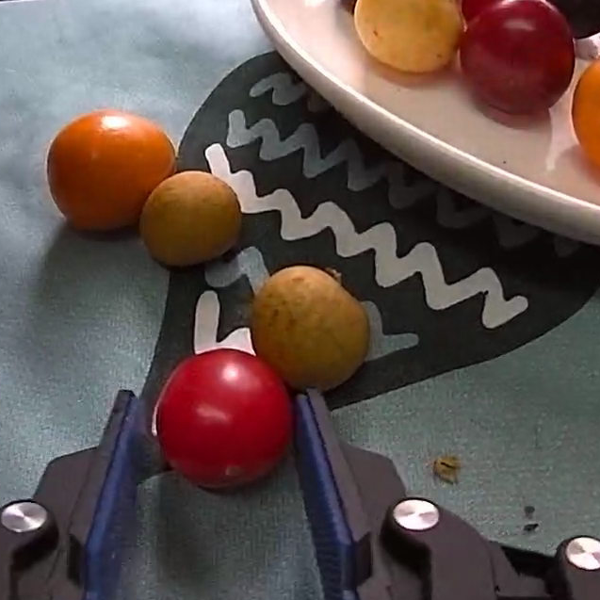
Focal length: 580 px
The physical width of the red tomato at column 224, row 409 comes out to 1.1 inches.
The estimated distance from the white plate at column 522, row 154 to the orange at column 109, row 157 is 4.9 inches.
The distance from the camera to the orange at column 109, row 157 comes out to 6.1 inches.
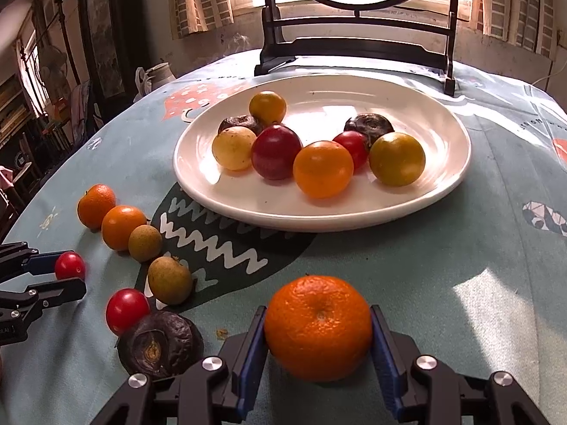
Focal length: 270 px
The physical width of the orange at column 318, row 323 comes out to 1.7 inches.
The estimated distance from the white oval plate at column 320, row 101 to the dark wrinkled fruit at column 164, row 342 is 11.6 inches.
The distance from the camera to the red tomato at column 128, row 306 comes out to 4.6 inches.
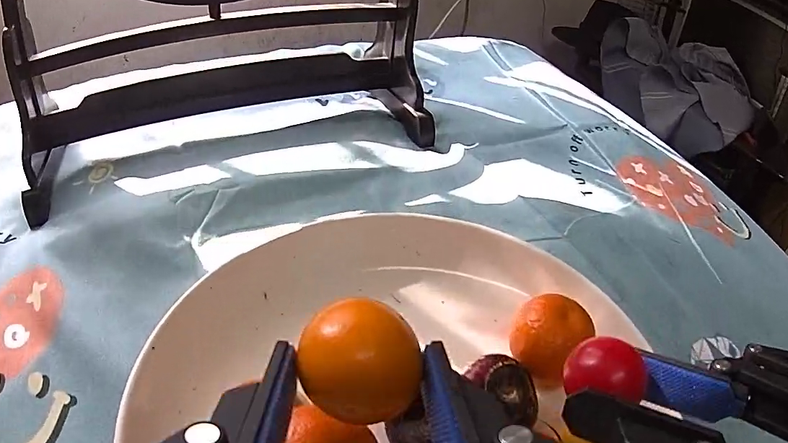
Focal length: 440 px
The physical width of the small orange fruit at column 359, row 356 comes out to 1.3 inches.
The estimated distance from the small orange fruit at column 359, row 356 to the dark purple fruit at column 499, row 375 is 4.1 inches.
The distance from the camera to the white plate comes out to 10.1 inches.
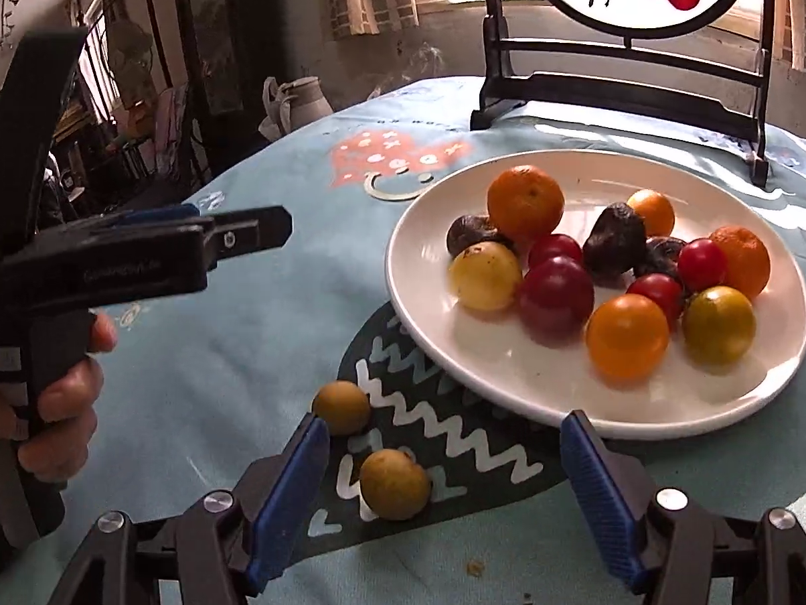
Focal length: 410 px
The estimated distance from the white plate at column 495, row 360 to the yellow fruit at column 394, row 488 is 3.2 inches.
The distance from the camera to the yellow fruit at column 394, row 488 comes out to 5.6 inches.
